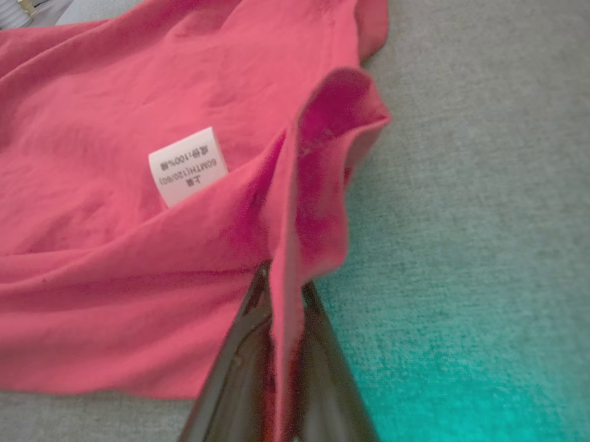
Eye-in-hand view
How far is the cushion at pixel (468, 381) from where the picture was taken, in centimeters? 7.5
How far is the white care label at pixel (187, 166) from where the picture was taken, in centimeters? 10.4
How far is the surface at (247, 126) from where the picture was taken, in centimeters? 12.0
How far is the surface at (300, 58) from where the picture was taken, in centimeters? 13.5
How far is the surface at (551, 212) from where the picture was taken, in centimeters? 9.0
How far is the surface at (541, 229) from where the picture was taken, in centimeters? 8.8
